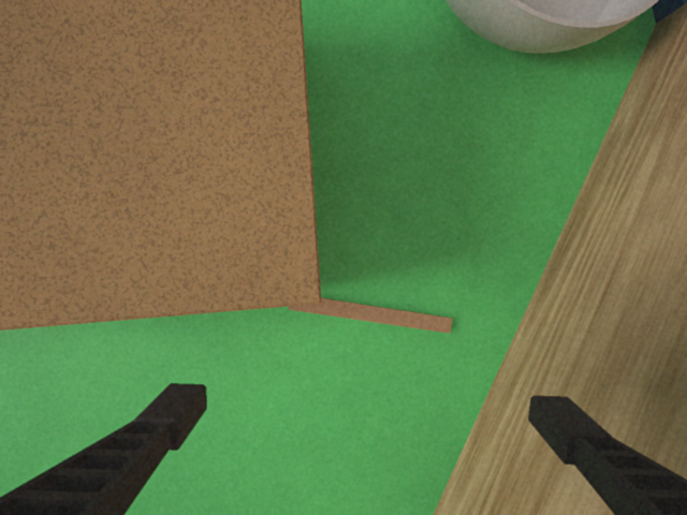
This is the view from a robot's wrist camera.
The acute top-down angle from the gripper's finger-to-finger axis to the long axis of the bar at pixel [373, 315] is 8°.
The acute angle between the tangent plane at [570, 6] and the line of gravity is 90°.
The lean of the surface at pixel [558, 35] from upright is 3°.
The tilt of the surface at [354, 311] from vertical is 90°.
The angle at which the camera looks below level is 81°.
